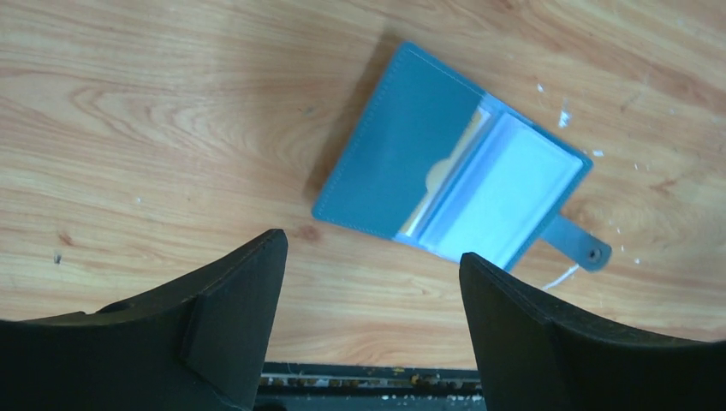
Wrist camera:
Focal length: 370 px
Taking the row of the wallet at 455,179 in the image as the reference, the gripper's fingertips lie below it.
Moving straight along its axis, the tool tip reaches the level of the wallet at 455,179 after 0.075 meters.
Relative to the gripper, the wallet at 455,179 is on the right.
